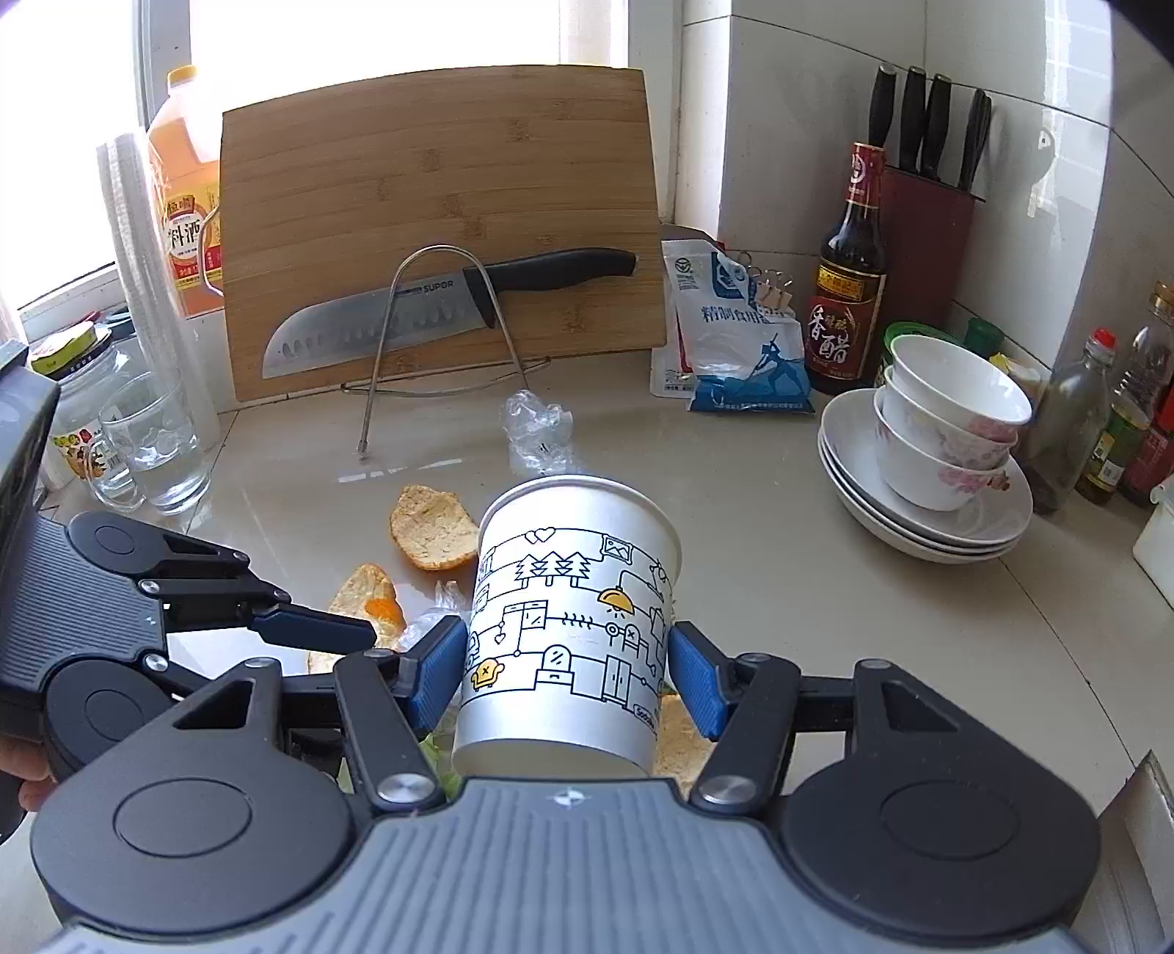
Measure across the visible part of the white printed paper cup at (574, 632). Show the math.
True size ≈ 4.8 cm
Opposite edges: (471, 619), (667, 644)
Size in pixels = √((667 - 471)² + (644 - 619)²) = 198 px
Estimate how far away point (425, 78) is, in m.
0.320
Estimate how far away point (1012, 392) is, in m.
0.274
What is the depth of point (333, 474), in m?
0.394
